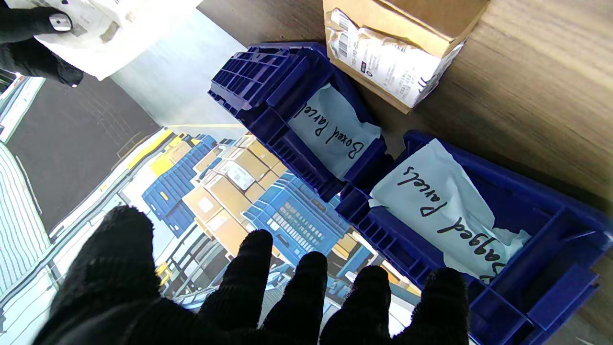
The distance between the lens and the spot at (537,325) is 18.2 cm.
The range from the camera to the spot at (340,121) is 37.4 cm.
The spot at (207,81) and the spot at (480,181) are 69.5 cm apart.
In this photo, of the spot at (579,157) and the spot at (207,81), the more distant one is the spot at (207,81).
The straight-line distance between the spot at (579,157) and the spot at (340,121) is 24.4 cm.
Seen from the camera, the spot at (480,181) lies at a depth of 25.8 cm.
